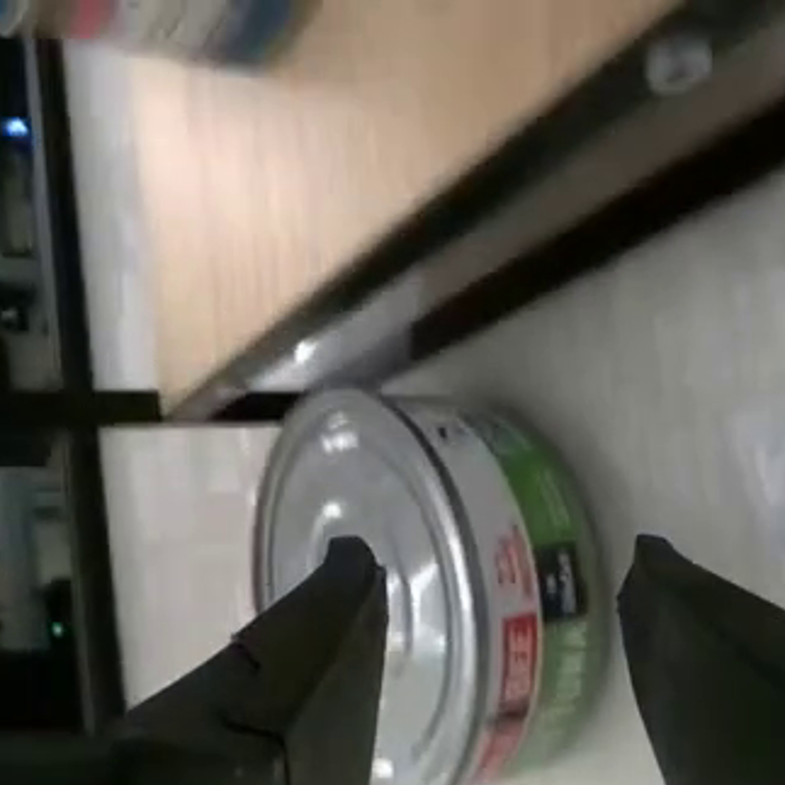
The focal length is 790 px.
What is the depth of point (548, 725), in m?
0.16
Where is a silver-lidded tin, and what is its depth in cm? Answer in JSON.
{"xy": [416, 475], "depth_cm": 15.6}
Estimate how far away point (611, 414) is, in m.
0.16
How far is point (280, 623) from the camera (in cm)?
7.9
